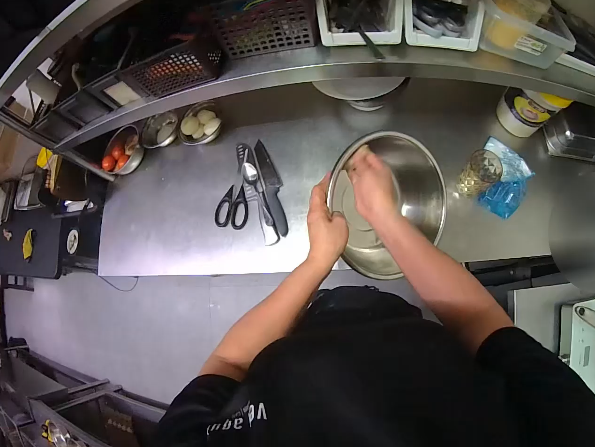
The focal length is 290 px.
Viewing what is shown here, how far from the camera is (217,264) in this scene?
0.708 metres

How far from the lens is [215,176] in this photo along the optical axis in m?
0.747

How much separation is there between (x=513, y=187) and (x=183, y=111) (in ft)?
3.032

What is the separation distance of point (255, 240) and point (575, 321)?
2.645 feet

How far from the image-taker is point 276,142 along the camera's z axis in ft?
2.436

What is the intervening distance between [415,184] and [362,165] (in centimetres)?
31.1

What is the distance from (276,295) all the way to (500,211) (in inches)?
22.61

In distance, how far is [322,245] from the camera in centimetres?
42.0

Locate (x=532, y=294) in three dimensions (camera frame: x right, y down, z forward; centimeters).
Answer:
(55.6, 16.0, 50.1)

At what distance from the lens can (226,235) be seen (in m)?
0.708

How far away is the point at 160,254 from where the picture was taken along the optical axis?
741mm

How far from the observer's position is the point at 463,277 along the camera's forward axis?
0.343 meters

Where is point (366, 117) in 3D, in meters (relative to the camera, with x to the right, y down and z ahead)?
(0.175, -0.282, 0.712)

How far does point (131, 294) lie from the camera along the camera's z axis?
1632 mm

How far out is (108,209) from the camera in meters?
0.831

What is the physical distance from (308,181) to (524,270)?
0.578m

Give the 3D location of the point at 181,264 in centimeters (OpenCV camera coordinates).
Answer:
(-31.6, 10.3, 72.7)
